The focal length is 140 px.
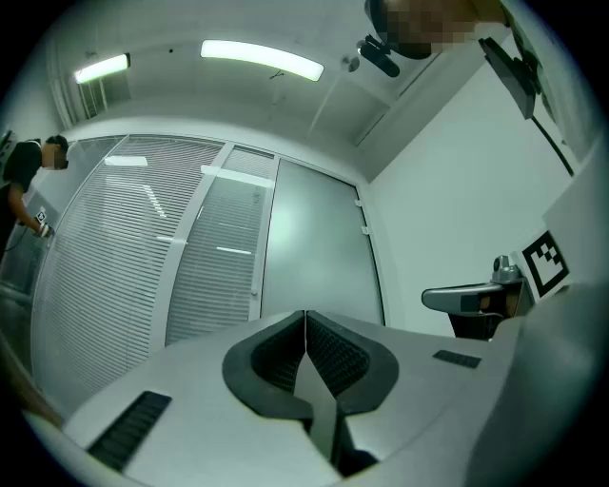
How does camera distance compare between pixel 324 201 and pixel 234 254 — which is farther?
pixel 324 201

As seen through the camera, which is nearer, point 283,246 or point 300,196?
point 283,246

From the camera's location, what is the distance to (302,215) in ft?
3.313

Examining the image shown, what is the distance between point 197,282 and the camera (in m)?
0.577

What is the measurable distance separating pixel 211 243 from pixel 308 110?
2483mm

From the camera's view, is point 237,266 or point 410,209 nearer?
point 237,266

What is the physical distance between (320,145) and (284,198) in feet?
3.945

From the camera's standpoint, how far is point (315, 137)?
5.682ft

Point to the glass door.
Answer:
(313, 251)

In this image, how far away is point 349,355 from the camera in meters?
0.061

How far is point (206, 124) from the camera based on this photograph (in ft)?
3.446

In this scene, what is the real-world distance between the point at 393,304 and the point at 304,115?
2.818 meters

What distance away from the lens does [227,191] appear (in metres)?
0.848

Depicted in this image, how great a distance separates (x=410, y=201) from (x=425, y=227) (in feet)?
1.060

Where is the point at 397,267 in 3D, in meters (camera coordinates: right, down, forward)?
(0.837, 0.234, 1.148)

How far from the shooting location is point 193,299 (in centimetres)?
53.8

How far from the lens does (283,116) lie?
1.725 meters

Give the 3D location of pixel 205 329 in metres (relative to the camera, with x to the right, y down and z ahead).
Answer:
(-0.440, 0.392, 0.505)
